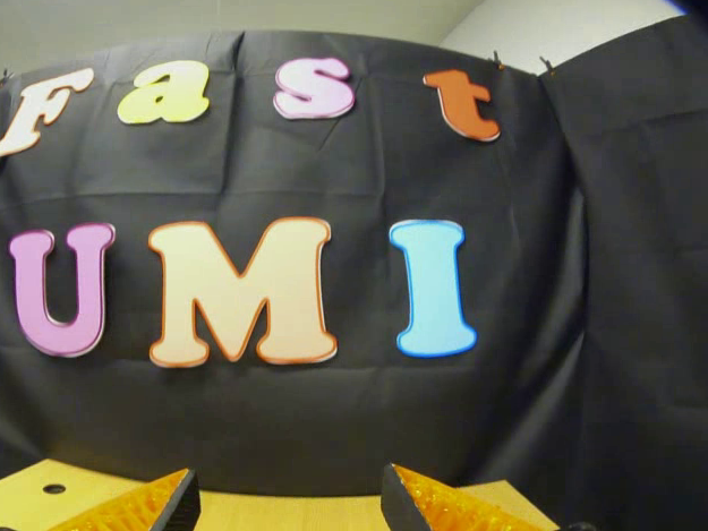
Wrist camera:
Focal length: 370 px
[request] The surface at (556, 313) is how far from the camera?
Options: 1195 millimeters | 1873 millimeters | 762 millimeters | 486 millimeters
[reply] 762 millimeters
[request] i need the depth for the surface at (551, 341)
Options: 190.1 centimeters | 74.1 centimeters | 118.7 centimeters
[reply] 74.1 centimeters
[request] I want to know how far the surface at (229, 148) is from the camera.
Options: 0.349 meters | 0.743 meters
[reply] 0.743 meters
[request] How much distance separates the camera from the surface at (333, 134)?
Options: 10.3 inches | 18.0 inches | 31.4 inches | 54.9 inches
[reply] 31.4 inches
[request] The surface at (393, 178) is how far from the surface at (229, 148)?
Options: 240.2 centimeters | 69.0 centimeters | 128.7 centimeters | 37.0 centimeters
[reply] 37.0 centimeters
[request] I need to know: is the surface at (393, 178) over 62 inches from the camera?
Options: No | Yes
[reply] No
